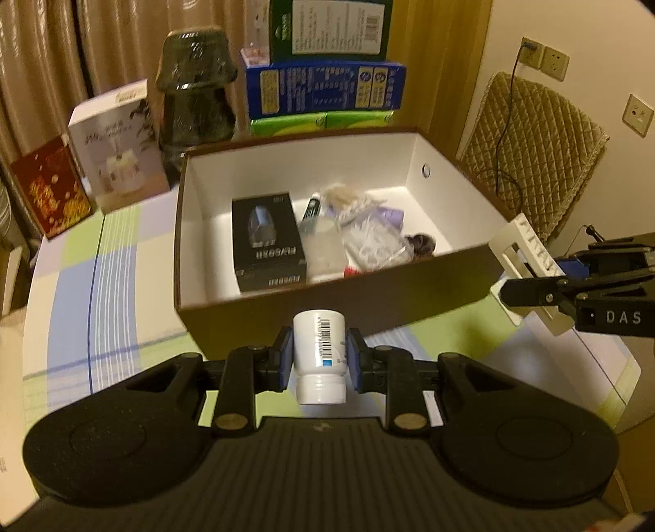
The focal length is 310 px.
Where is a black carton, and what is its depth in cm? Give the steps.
Position in the image: (267, 248)
Edge pixels: (233, 246), (299, 237)
Size in pixels = √((299 - 233)² + (246 - 237)²) = 67 px
Real size ≈ 7.8 cm
Depth = focal length × real size / size in pixels = 310 × 7.8 / 67 = 36.1 cm
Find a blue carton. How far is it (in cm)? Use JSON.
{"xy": [312, 85], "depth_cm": 44.0}
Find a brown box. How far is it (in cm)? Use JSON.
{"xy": [392, 163], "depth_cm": 45.9}
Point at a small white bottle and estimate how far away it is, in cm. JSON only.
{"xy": [319, 331], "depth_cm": 13.9}
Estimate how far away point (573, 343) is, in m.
0.300
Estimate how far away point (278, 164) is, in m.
0.405
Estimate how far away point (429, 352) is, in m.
0.305
